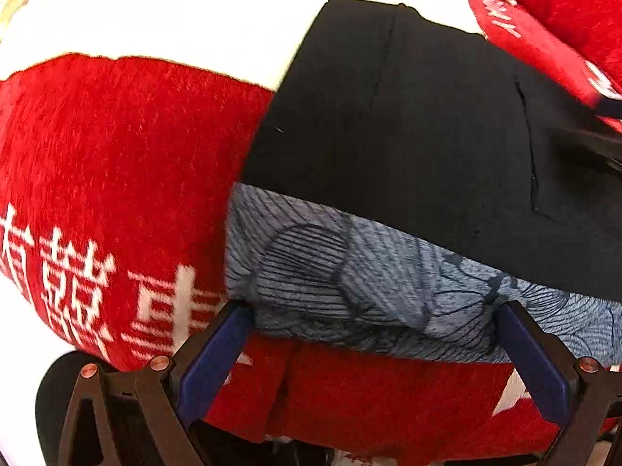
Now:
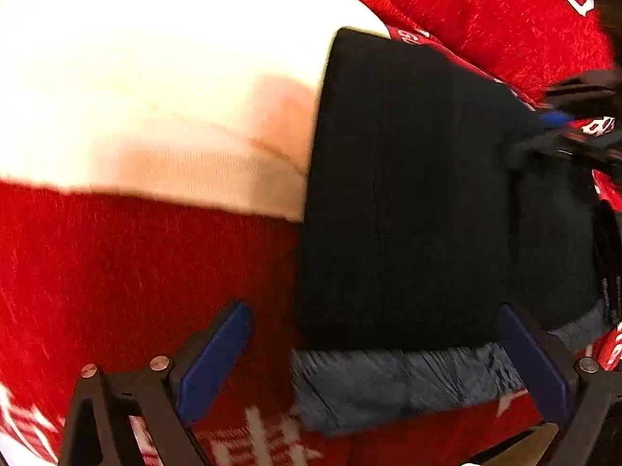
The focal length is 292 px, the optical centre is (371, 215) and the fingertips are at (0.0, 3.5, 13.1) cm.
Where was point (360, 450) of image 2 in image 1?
[301, 370]
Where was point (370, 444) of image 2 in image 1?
[317, 369]
